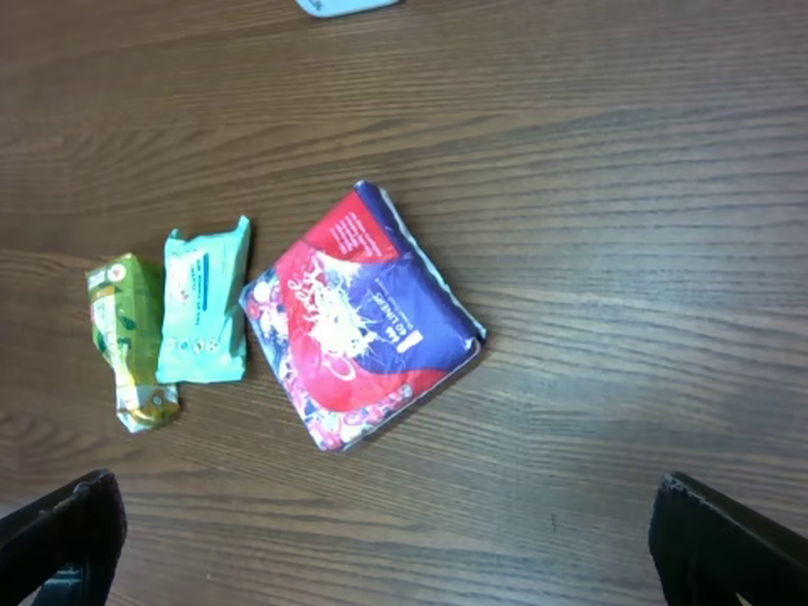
Query: Could you tell me how far to the left or right the green packet at (x=125, y=283) is from the fingers? Give it in meters. Round it.
Result: 0.21 m left.
Query: In gripper-forward terms, how far away is the crinkled teal packet at (x=204, y=339) from the tips? Give it in meters. Round it.
Result: 0.30 m.
Query: My fingers vs the crinkled teal packet at (x=204, y=339): how far apart, left to right? Give it in meters. Round it.
Result: 0.14 m left.
Query: The green packet at (x=125, y=283): how far in front of the fingers, along the direction the hand points? Give it in meters. Round it.
Result: 0.34 m.
